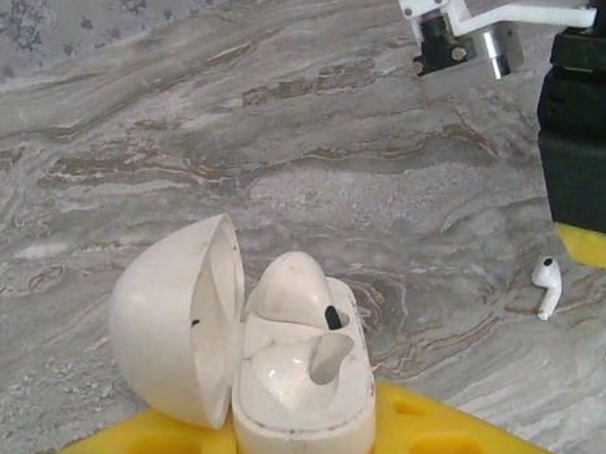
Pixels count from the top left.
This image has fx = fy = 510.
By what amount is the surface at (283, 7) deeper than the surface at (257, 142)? About 0.171 metres
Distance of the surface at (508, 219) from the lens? About 0.302 metres
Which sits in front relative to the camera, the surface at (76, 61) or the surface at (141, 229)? The surface at (141, 229)
